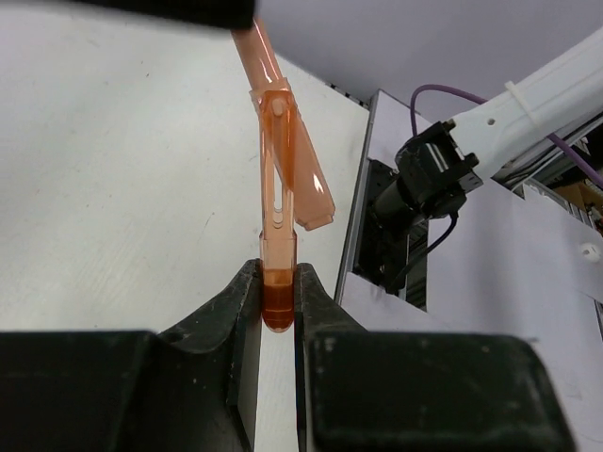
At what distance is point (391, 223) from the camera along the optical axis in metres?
0.467

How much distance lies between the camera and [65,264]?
30.2 centimetres

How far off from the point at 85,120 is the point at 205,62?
195 mm

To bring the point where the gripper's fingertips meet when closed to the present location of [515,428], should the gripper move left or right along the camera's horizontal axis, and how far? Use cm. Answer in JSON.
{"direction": "right", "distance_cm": 2.3}

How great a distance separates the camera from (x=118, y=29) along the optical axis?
0.460 metres

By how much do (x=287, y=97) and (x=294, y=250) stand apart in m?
0.049

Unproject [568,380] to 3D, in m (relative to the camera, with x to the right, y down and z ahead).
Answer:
(0.391, 0.216, 0.521)

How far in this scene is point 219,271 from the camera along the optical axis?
14.14 inches

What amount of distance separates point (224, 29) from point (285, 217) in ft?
0.182

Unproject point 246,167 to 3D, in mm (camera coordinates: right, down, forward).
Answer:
(-57, -74, 441)

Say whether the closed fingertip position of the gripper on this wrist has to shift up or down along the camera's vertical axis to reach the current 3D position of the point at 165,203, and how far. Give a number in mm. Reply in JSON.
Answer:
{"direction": "up", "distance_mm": 42}

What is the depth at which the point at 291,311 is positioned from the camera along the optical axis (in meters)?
0.130

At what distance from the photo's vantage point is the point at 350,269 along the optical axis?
1.405ft

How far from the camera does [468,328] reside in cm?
48.1

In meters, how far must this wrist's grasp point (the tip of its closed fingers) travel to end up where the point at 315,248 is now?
0.278

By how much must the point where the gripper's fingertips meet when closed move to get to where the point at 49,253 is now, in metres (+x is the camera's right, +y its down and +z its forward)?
(-0.195, 0.003, 0.150)

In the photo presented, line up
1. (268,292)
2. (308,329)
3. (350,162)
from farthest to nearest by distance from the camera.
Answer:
(350,162)
(268,292)
(308,329)

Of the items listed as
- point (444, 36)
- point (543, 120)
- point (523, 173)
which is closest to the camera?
point (543, 120)

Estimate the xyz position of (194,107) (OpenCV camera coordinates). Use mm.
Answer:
(-122, -149, 452)

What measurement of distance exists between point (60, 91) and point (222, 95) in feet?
0.606

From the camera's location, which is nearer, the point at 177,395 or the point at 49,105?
the point at 177,395

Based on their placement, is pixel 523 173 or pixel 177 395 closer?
pixel 177 395

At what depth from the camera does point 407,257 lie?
480 millimetres

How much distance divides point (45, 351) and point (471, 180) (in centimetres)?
39.9

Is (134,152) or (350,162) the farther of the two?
(350,162)

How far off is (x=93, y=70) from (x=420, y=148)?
371mm

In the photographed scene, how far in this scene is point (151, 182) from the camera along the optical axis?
375 millimetres
